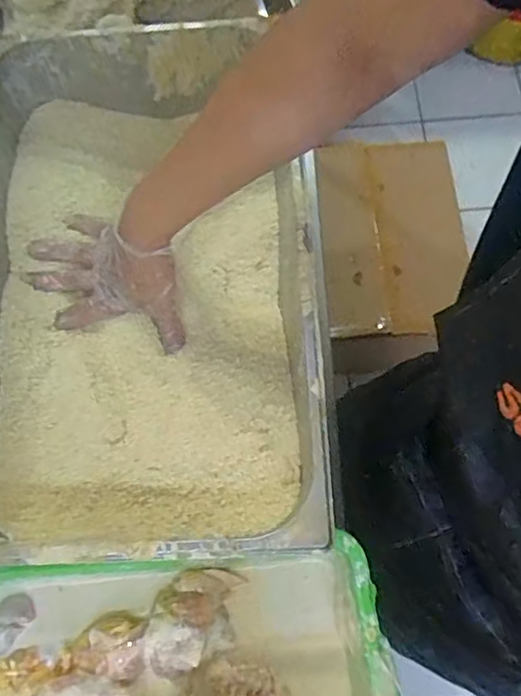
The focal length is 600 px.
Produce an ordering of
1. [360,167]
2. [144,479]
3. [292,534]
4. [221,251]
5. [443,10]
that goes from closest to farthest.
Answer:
1. [443,10]
2. [292,534]
3. [144,479]
4. [221,251]
5. [360,167]

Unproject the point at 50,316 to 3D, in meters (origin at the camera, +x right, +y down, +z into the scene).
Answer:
(-0.216, -0.031, 0.616)

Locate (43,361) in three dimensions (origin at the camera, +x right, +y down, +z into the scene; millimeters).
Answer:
(-217, 14, 593)

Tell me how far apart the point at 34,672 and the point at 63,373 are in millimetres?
271

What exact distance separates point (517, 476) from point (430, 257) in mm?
1210

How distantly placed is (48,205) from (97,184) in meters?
0.06

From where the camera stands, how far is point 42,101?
680 mm

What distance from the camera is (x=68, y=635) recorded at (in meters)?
0.49

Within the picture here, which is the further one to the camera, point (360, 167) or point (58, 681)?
point (360, 167)

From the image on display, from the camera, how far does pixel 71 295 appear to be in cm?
62.9

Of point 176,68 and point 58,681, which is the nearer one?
point 58,681

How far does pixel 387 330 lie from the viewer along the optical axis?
1.33 meters

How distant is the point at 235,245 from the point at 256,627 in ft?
1.31

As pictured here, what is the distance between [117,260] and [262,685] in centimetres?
40.5

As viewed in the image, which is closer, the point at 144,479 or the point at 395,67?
the point at 395,67

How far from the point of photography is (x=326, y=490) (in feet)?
1.52

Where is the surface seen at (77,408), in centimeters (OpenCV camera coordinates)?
(-17.8, 6.0, 57.2)

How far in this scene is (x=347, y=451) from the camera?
61.8 cm

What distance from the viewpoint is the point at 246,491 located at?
52.5 cm

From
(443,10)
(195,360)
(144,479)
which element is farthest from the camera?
(195,360)

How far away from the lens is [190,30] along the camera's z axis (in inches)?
24.85

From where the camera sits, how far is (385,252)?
1.46 meters

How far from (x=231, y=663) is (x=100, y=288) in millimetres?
377
